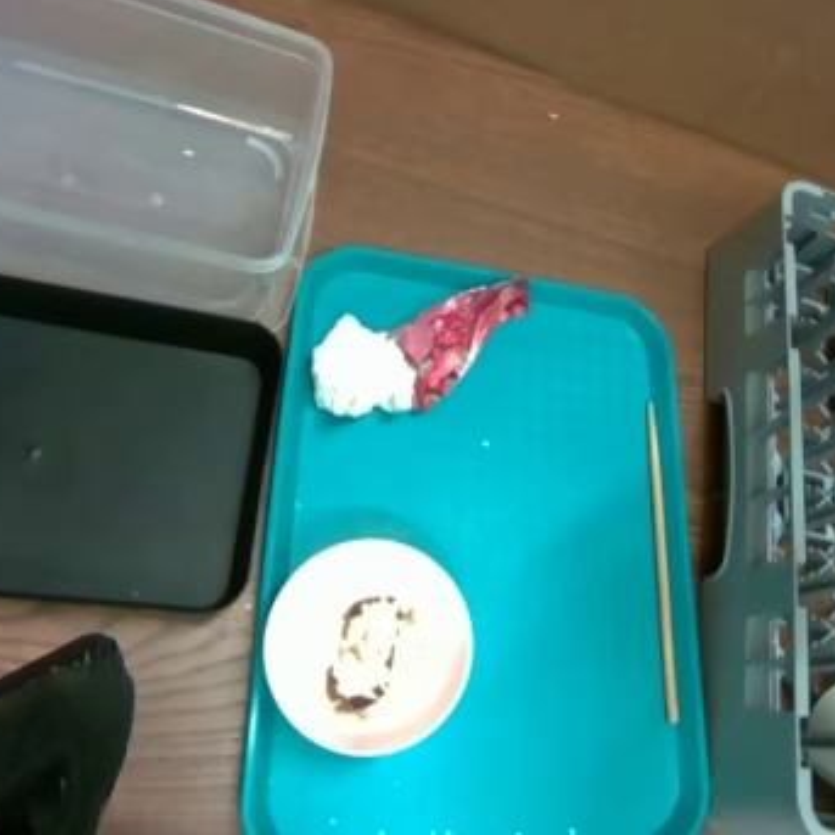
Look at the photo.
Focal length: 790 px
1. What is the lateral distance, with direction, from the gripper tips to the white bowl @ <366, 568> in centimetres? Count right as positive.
-9.0
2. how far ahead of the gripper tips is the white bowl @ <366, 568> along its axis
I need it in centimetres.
32.3
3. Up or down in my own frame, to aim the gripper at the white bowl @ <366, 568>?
down
